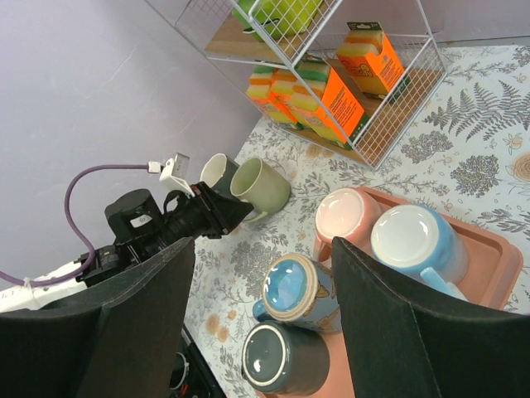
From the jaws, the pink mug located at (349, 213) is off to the right as seen in the photo.
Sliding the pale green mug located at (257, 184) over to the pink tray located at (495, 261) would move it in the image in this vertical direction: down.
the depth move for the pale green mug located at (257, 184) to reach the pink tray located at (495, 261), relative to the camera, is closer
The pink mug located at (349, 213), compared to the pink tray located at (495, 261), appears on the left side in the image.
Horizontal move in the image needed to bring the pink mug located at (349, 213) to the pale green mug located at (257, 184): left.
